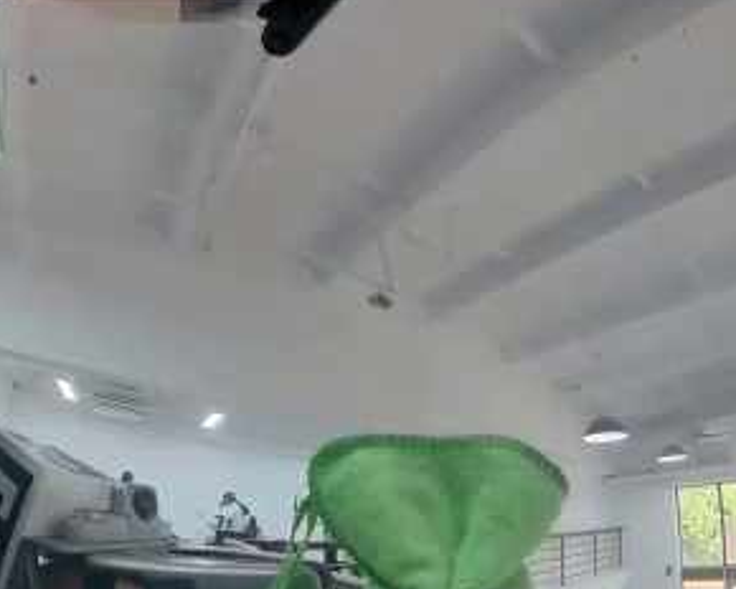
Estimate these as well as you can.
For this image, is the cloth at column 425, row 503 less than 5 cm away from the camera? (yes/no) No
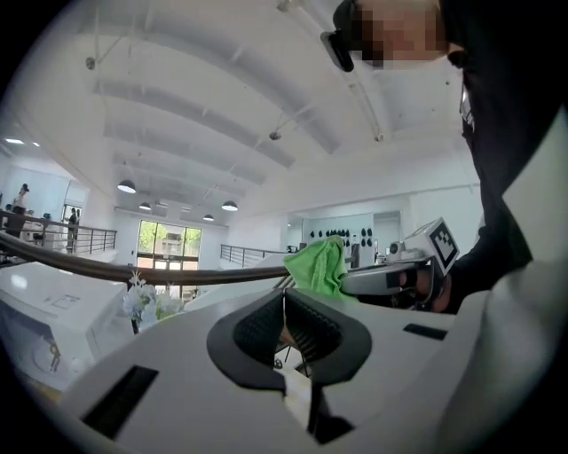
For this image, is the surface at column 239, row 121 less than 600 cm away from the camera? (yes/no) Yes
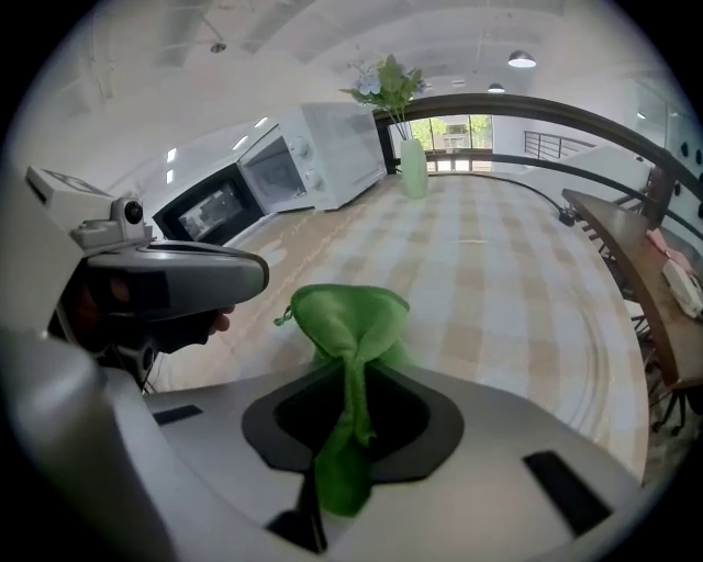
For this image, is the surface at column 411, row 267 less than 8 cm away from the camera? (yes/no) No
